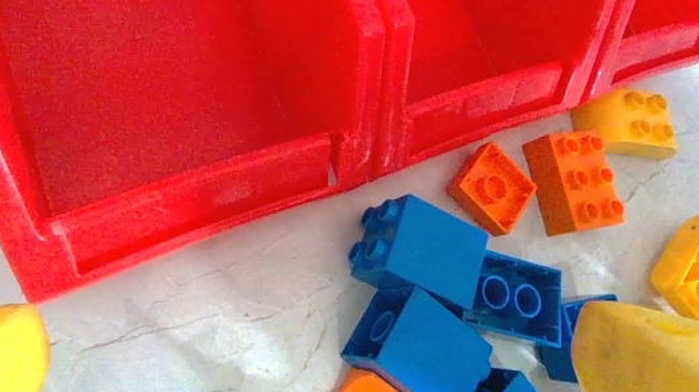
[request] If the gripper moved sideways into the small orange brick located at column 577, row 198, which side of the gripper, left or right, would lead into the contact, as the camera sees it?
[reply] Right.
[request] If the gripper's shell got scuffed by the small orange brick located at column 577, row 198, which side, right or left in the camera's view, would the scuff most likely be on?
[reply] Right.
